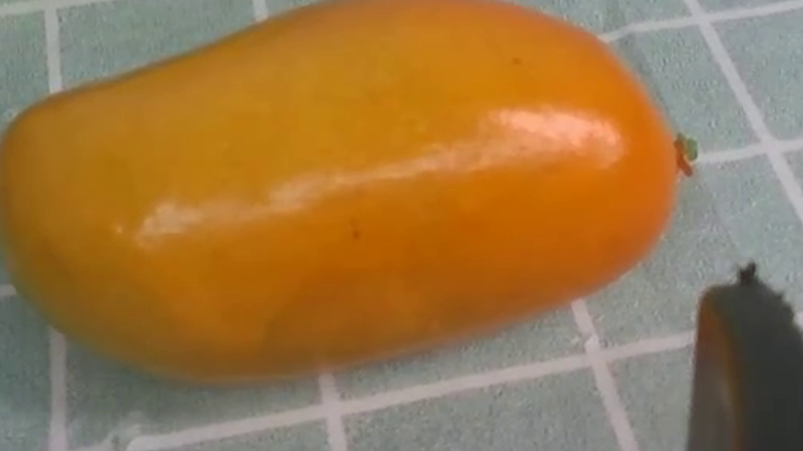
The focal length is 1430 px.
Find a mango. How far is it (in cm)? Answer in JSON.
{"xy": [308, 202], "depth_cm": 22.6}
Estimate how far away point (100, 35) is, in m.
0.33
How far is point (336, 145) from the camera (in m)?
0.23
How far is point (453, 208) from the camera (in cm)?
22.8
